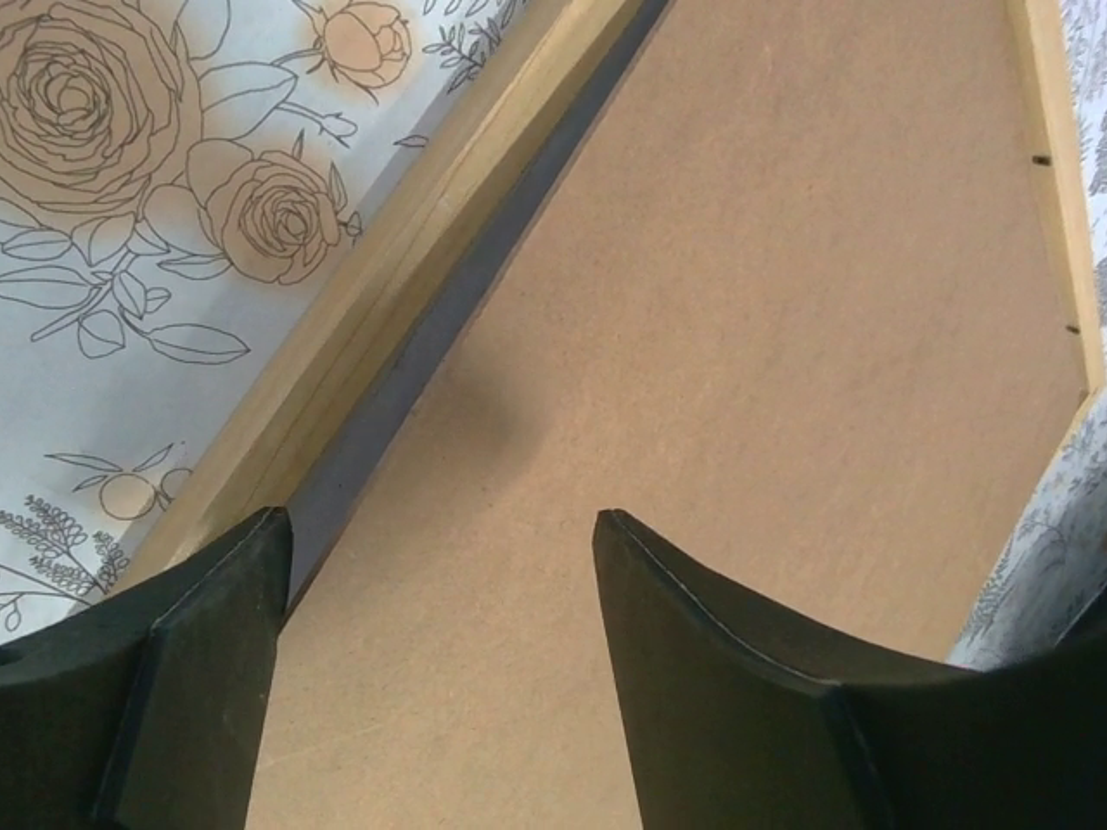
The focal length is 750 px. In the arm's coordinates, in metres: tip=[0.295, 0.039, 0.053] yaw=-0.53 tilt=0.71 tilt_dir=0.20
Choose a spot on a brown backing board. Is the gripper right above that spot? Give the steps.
Brown backing board: pixel (765, 362)
Where the gripper would land: (391, 467)
Gap right in the image ≈ 0.136 m
Gap up in the image ≈ -0.001 m
Image right, in the arm's axes = (cos(yaw), sin(yaw)) = (cos(-0.53), sin(-0.53)) = (0.863, -0.506)
Image up, in the arm's axes = (-sin(yaw), cos(yaw)) = (0.506, 0.863)
Move = gap right × image right + gap up × image up = 0.136 × (0.863, -0.506) + (-0.001) × (0.506, 0.863) = (0.117, -0.070) m
New position = tip + move = (0.295, 0.039) + (0.117, -0.070) = (0.412, -0.031) m
Length of the move = √(0.117² + (-0.070)²) = 0.136 m
Lined up (within 0.02 m)? 0.136 ≥ 0.02, so no
